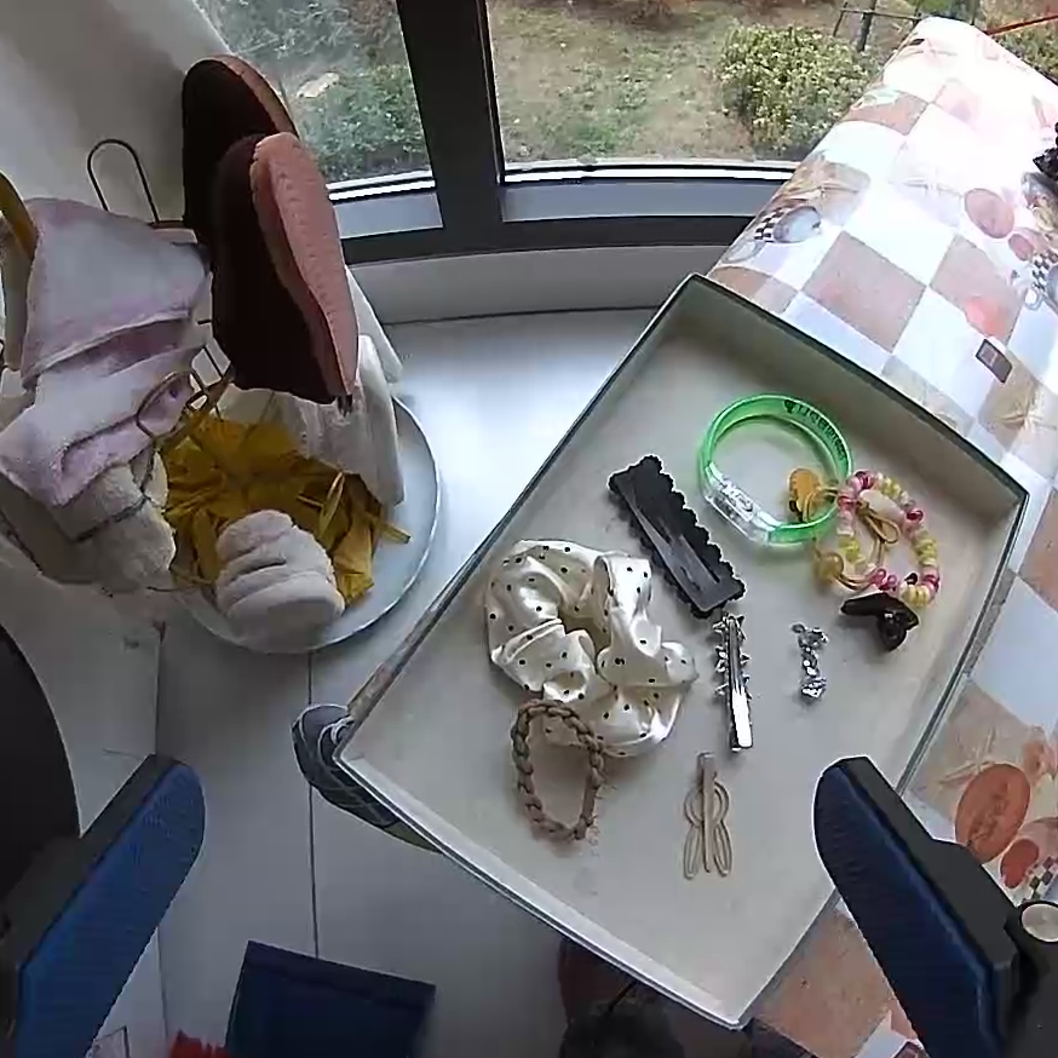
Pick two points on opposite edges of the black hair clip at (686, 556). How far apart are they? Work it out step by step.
True span ≈ 8.1 cm
Edge pixels: (627, 468), (723, 610)
Apparent span = √((723 - 627)² + (610 - 468)²) = 171 px
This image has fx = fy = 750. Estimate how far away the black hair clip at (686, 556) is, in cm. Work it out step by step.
Depth = focal length · true span / apparent span = 750 · 8.1 / 171 = 35.5 cm
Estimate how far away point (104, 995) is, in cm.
7.2
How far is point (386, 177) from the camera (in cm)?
93.1
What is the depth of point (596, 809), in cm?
31.4
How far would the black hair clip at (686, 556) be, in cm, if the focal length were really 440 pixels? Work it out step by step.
Depth = focal length · true span / apparent span = 440 · 8.1 / 171 = 20.8 cm
